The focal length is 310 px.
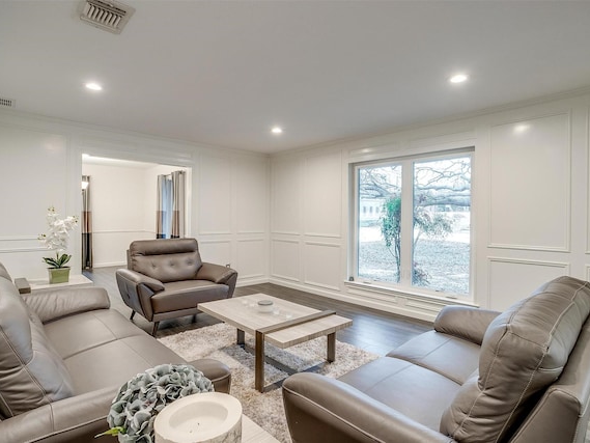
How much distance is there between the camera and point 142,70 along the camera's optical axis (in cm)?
259

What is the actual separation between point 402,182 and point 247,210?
9.49 feet

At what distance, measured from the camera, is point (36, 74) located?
268 cm

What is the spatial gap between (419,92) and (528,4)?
1249 mm

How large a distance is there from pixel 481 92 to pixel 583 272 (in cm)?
193

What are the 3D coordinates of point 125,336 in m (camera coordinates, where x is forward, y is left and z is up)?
(2.01, 1.09, -0.74)

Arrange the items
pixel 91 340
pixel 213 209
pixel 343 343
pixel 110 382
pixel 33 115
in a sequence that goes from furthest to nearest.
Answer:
pixel 213 209 > pixel 33 115 > pixel 343 343 > pixel 91 340 > pixel 110 382

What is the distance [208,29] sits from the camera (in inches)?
79.8

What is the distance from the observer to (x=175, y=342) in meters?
3.05

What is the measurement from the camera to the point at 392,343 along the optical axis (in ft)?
10.4

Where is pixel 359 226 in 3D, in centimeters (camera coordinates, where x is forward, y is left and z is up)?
(487, -100, -8)

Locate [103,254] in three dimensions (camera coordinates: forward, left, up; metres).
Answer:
(7.79, 4.79, -0.82)

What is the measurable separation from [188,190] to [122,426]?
16.3 ft

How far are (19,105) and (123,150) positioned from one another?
1.21 meters

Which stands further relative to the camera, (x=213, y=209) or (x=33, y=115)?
(x=213, y=209)

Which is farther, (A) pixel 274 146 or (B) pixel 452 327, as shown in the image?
(A) pixel 274 146

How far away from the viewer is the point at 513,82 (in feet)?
9.02

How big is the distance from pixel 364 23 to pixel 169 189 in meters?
5.96

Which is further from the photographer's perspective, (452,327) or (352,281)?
(352,281)

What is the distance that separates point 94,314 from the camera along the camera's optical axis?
2.38 meters

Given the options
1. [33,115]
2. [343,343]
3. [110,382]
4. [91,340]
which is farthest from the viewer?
[33,115]

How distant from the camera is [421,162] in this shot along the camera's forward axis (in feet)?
13.5

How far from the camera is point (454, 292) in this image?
12.6 ft
